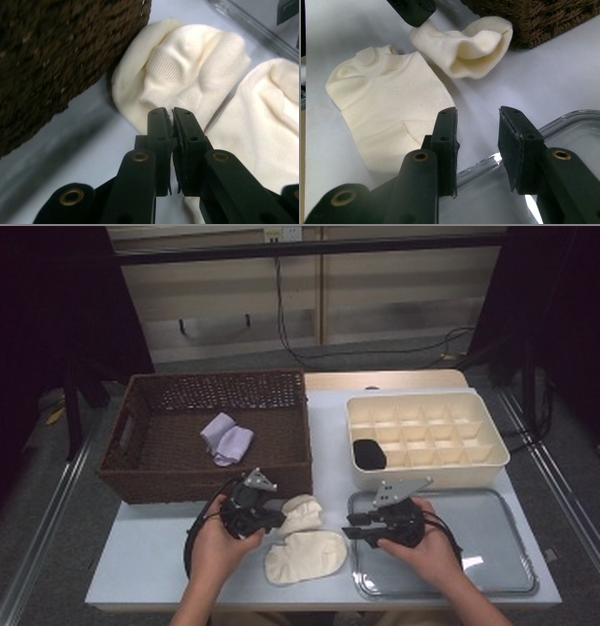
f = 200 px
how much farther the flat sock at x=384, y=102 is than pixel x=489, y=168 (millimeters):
42
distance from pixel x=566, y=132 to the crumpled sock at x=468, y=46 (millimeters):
85
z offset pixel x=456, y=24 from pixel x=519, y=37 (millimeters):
51
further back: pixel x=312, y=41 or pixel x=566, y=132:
pixel x=312, y=41
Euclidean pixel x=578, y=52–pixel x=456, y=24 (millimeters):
122
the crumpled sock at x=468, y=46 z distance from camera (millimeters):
139
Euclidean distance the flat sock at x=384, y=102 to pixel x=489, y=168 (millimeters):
97
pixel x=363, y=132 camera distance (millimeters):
149
